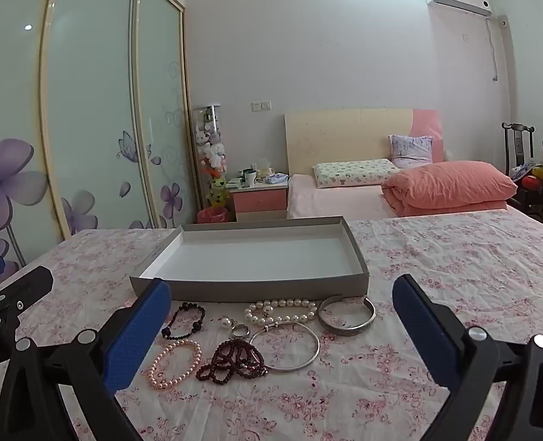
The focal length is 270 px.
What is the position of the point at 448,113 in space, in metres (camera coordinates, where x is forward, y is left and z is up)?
(2.049, -1.742, 1.026)

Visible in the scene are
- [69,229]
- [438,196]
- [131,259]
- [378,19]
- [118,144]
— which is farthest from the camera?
[378,19]

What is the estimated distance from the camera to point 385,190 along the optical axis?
157.9 centimetres

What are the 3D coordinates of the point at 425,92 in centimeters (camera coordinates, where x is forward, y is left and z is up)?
(201.5, -145.2, 119.1)

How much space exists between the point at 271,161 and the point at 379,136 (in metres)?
1.006

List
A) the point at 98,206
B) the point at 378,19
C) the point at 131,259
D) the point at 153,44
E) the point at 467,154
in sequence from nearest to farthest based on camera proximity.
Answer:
1. the point at 131,259
2. the point at 98,206
3. the point at 153,44
4. the point at 378,19
5. the point at 467,154

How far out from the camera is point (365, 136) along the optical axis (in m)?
2.155

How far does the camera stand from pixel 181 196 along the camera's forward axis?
2164 mm

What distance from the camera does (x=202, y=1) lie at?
188.1 cm

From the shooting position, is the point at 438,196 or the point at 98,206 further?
the point at 98,206

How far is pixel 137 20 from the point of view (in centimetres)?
125.2

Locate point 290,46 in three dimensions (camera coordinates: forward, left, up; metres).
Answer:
(2.011, -0.155, 1.535)

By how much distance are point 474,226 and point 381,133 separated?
1942 mm

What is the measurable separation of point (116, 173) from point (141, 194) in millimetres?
277

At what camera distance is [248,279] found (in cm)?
38.4

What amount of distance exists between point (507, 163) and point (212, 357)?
8.885 feet

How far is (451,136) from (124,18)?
116.94 inches

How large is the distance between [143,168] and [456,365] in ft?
5.991

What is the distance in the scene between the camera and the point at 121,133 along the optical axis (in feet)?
4.442

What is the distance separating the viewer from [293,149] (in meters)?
2.254

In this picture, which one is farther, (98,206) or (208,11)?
(208,11)

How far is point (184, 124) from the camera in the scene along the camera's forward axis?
2221mm

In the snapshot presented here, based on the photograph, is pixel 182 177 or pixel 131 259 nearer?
pixel 131 259
